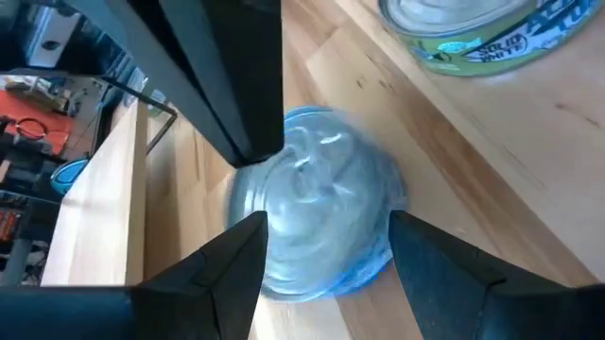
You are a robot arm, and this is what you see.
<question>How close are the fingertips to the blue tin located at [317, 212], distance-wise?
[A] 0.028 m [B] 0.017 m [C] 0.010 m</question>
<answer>A</answer>
